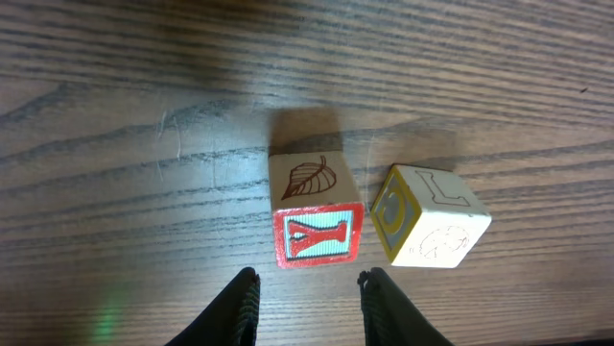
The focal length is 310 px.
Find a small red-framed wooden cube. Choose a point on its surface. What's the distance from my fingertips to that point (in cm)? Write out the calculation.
Where the fingertips would meet: pixel (304, 284), depth ~ 9.5 cm
Small red-framed wooden cube: pixel (317, 203), depth ~ 9.8 cm
Forward = object depth - fingertip depth = 9.8 - 9.5 = 0.3 cm
Right of the fingertips ~ 0.4 cm
Down from the fingertips ~ -2.5 cm
Total distance = sqrt(forward**2 + right**2 + down**2) = sqrt(0.3**2 + 0.4**2 + (-2.5)**2) = 2.5 cm
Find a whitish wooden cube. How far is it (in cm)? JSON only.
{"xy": [429, 214], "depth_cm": 10.7}
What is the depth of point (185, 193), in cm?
12.4
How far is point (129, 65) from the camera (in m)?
0.09
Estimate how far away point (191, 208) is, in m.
0.13
